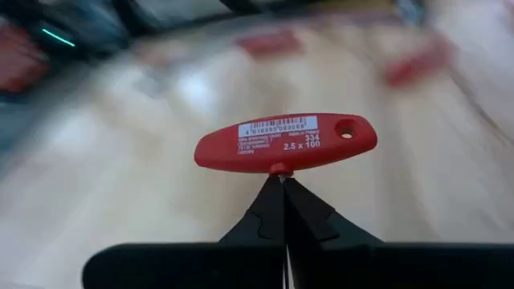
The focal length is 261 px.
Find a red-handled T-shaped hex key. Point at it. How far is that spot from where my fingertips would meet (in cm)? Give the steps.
Where the fingertips would meet: at (284, 191), depth ~ 10.9 cm
Red-handled T-shaped hex key: at (286, 143), depth ~ 10.3 cm
Ahead = object depth - fingertip depth = 10.3 - 10.9 = -0.6 cm
Right of the fingertips ~ 0.0 cm
Down from the fingertips ~ -2.0 cm
Total distance = sqrt(ahead**2 + right**2 + down**2) = sqrt((-0.6)**2 + 0.0**2 + (-2.0)**2) = 2.1 cm
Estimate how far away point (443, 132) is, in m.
0.191
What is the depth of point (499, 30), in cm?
26.9
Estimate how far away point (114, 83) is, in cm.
45.2
